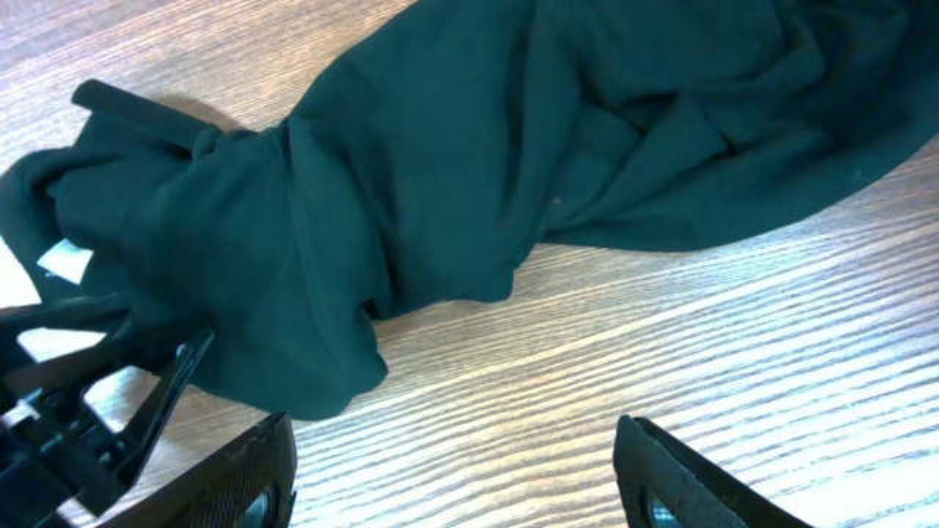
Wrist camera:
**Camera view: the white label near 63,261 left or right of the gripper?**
left

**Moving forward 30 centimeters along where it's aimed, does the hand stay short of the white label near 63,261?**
no

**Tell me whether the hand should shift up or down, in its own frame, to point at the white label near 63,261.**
down

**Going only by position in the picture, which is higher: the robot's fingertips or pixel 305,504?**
the robot's fingertips

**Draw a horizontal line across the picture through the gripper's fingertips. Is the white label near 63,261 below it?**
no

